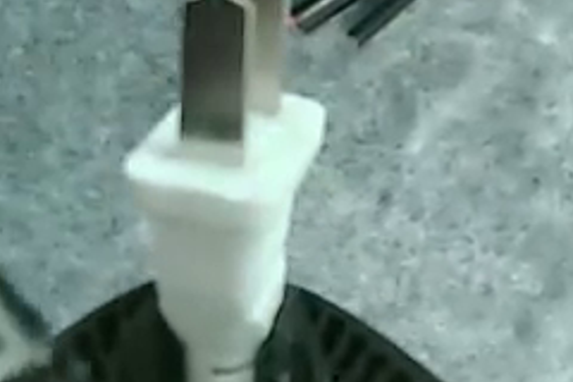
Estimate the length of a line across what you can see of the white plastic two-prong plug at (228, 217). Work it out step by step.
Actual size ~ 1.3 cm
Edge pixels: (135, 197), (287, 230)
Apparent size = sqrt((287 - 135)**2 + (230 - 197)**2) = 156 px
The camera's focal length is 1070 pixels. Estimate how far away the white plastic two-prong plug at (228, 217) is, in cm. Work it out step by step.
Depth = focal length * actual size / apparent size = 1070 * 1.3 / 156 = 8.9 cm
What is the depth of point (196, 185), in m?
0.087
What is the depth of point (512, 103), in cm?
18.3
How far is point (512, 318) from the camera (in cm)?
17.9
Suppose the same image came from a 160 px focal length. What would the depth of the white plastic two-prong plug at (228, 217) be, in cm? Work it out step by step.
Depth = focal length * actual size / apparent size = 160 * 1.3 / 156 = 1.3 cm
